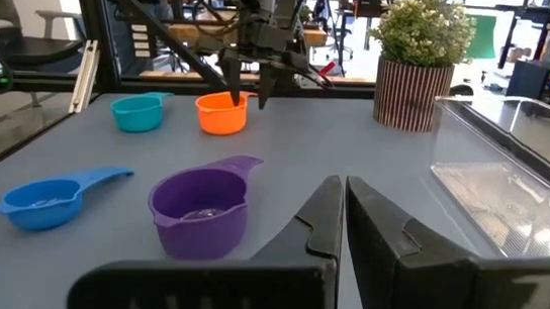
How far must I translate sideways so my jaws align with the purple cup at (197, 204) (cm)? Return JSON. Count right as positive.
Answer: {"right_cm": -12.7}
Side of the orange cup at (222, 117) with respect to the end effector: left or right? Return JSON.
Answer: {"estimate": "left"}
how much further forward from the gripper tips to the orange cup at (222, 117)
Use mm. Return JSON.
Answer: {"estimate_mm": 381}
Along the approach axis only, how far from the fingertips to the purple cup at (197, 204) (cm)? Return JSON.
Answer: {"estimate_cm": 18.5}
